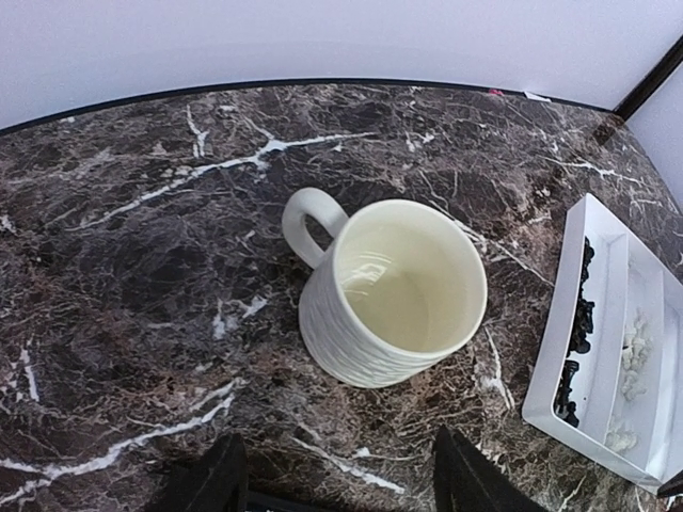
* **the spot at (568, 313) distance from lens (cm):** 27.0
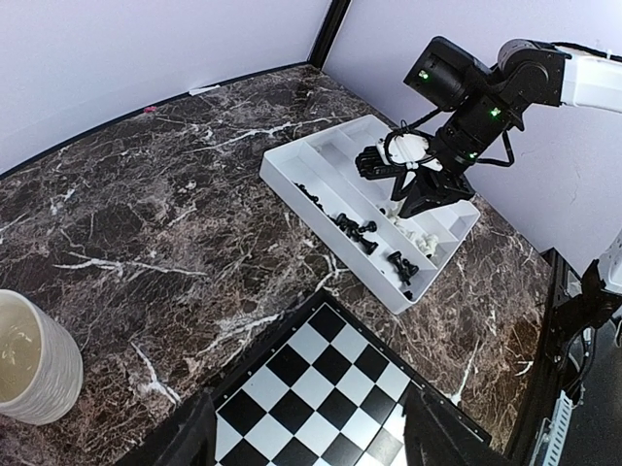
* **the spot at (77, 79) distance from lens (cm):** 34.7
